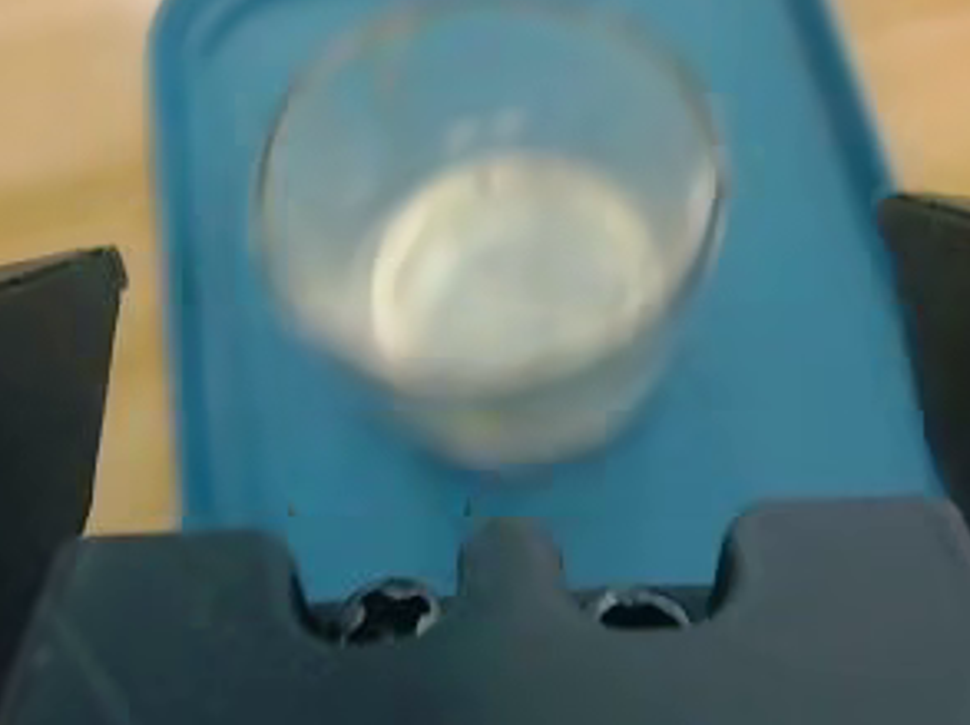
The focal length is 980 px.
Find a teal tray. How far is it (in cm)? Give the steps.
Position in the image: (782, 54)
Edges: (168, 308), (890, 188)
Apparent size = sqrt((890 - 168)^2 + (308 - 188)^2) = 732 px
True size ≈ 17.0 cm
Distance from the camera = focal length * true size / apparent size = 980 * 17.0 / 732 = 22.8 cm
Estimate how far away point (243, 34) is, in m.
0.260
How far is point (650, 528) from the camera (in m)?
0.208
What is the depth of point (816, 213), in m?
0.229
